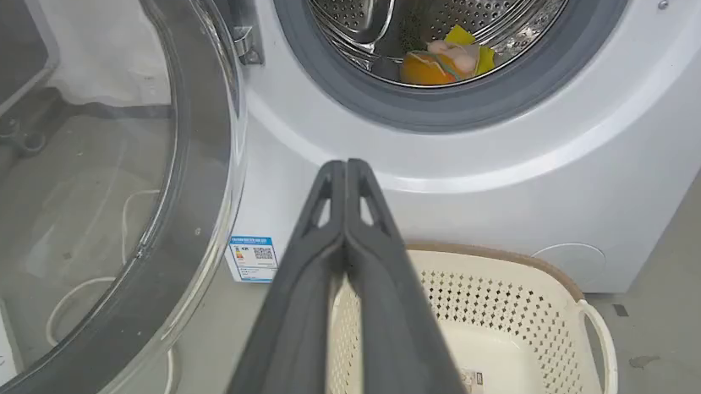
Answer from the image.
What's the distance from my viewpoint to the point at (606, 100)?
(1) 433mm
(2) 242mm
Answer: 1
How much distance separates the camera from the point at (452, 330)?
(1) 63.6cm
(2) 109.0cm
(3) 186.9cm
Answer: 1
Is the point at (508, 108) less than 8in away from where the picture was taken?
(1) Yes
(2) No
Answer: 2
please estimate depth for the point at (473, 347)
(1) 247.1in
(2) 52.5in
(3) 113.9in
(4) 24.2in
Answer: 4
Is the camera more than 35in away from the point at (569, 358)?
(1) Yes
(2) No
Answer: 2
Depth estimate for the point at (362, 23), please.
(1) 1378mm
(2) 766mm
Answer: 2
